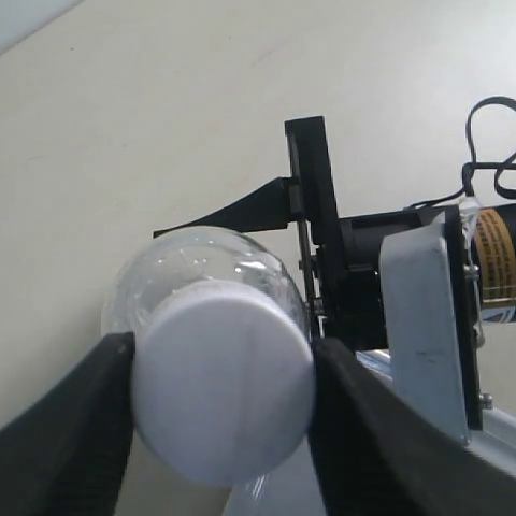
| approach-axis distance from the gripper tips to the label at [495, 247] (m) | 0.11 |
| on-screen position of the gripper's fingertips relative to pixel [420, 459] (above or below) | above |
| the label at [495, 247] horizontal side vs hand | right |
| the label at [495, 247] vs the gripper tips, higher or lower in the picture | higher |
